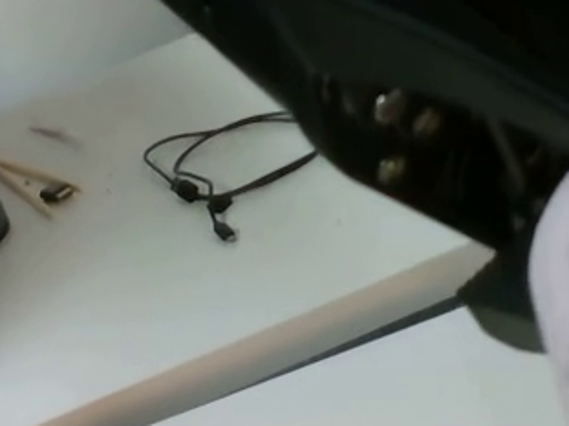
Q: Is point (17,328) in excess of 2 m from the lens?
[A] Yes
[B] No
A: [B]
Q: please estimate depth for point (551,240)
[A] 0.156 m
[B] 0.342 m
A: [A]
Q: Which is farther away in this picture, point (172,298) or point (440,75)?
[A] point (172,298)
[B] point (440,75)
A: [A]
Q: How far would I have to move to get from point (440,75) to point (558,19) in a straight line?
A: 0.018 m
